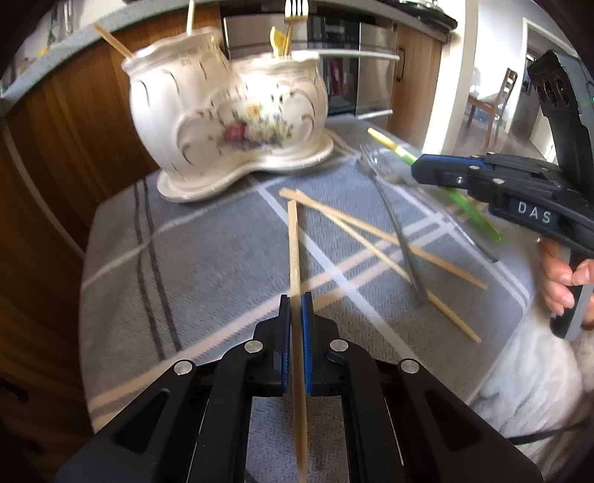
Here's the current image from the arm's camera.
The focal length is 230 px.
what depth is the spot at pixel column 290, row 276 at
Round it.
0.15 meters

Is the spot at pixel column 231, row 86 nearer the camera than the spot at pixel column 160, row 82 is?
no

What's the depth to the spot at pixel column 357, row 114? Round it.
0.64 meters

